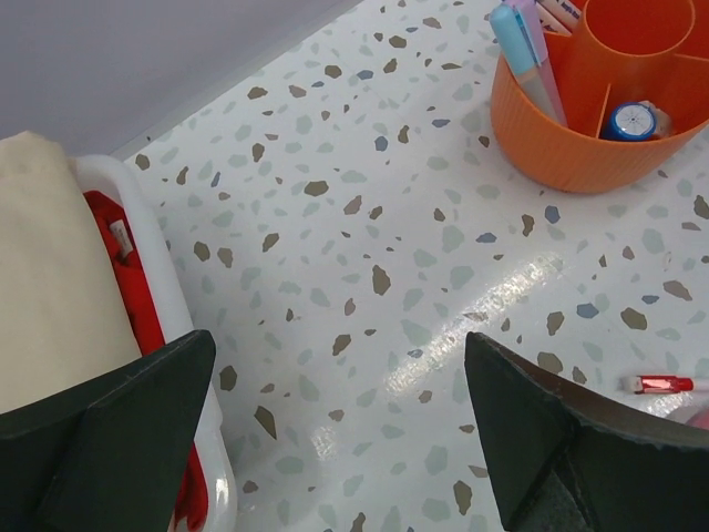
Tell me the distance from the viewpoint to the white basket near [167, 300].
Answer: 24.5cm
I'd like the distance from the camera to the spot at pixel [592, 387].
Answer: 30.2cm
Which one is more distant from the lens: the spot at pixel [49, 469] or the spot at pixel [454, 28]?
Answer: the spot at pixel [454, 28]
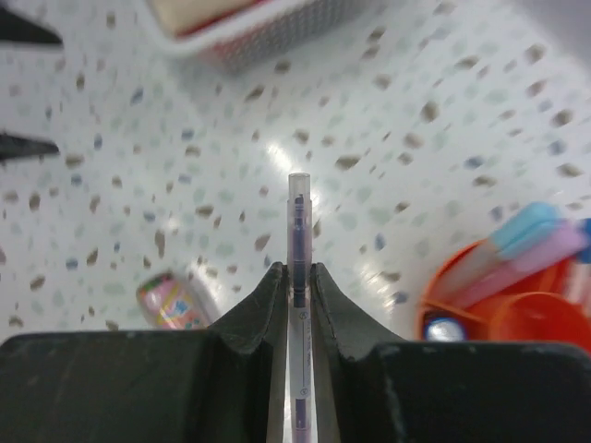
Tell me the distance from the viewpoint to the tub near [494, 309].
Answer: 25.1cm
I'd like the distance from the camera to the spot at pixel [263, 374].
Answer: 6.5cm
Which one is more distant from the lens: the spot at pixel [233, 51] or the spot at pixel [132, 75]?
Answer: the spot at pixel [132, 75]
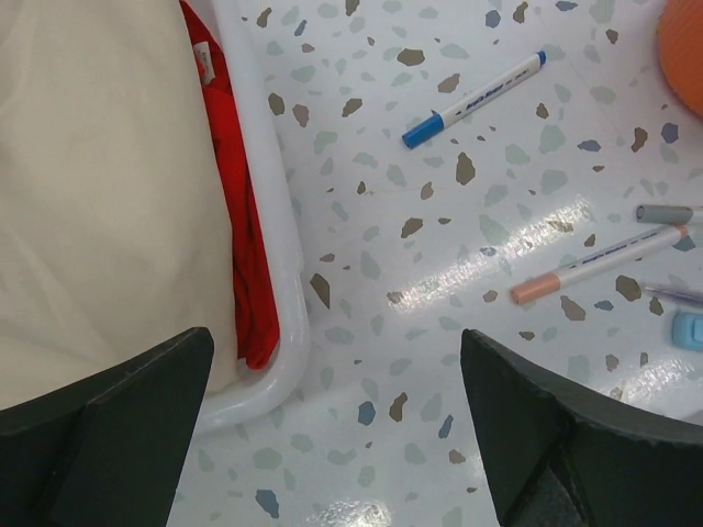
Tell me the distance from the viewpoint to the white basket near [288, 276].
Answer: 20.7cm
I'd like the distance from the camera to the spot at pixel [531, 91].
Answer: 32.1cm
Which one is more distant from the lens: the spot at pixel [147, 362] or the spot at pixel [633, 391]?
Answer: the spot at pixel [633, 391]
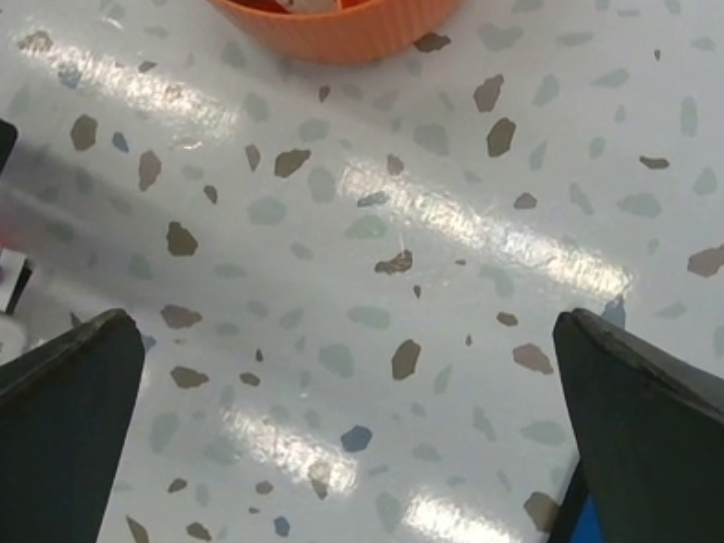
Tell me the distance from the viewpoint to the tabletop near [704, 57].
Answer: 35.0cm
I'd like the distance from the camera to the orange tub near [356, 39].
Answer: 29.8cm
Which one is more distant from the lens: the spot at pixel [702, 413] or the spot at pixel [647, 44]?
Answer: the spot at pixel [647, 44]
